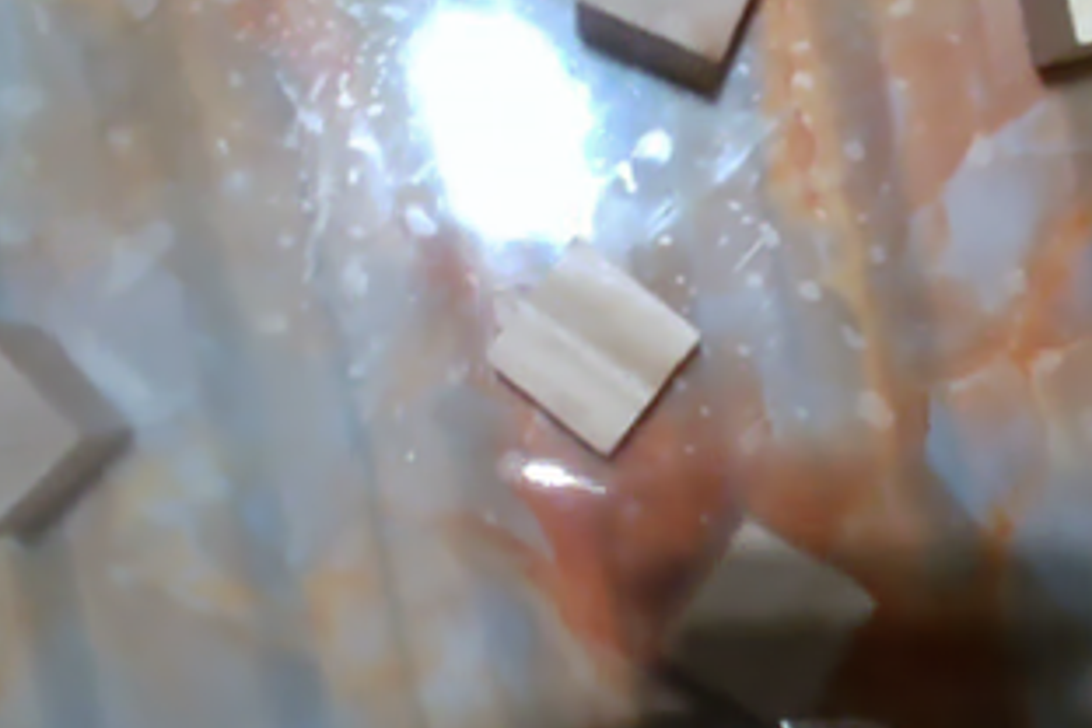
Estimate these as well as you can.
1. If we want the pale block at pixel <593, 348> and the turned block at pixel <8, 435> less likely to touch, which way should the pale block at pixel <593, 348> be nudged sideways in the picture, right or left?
right
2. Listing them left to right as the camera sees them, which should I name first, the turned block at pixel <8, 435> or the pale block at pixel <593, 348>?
the turned block
